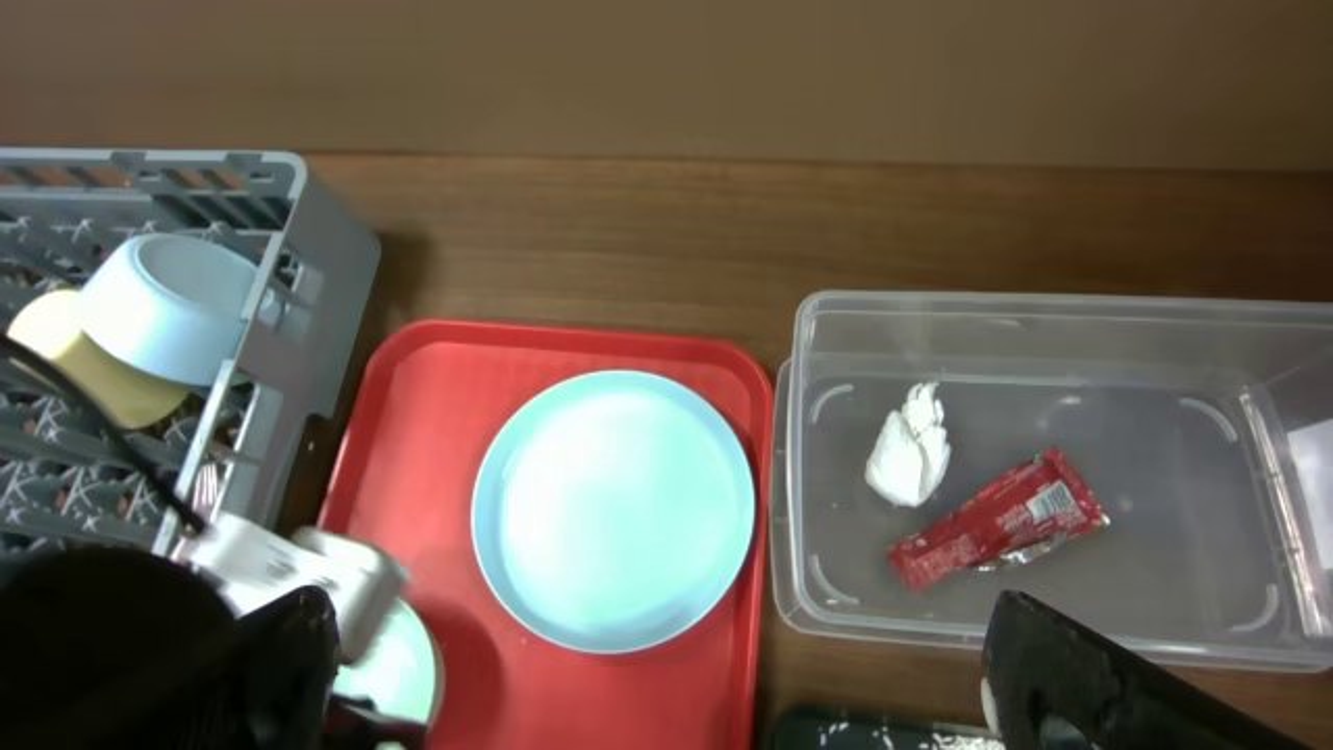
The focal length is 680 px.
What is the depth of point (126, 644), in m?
0.154
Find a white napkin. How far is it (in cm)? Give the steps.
Pixel: (911, 446)
Endpoints: (891, 504), (934, 397)
Size in pixels = √((934 − 891)² + (504 − 397)²) = 115 px
Actual size ≈ 7.5 cm
Depth = focal length × actual size ÷ size in pixels = 680 × 7.5 ÷ 115 = 44.3 cm
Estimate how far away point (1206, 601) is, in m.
0.400
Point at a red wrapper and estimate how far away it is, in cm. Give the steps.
Pixel: (998, 523)
Endpoints: (902, 579), (1084, 483)
Size in pixels = √((1084 − 902)² + (579 − 483)²) = 206 px
Actual size ≈ 13.3 cm
Depth = focal length × actual size ÷ size in pixels = 680 × 13.3 ÷ 206 = 43.9 cm
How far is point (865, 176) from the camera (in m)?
0.549
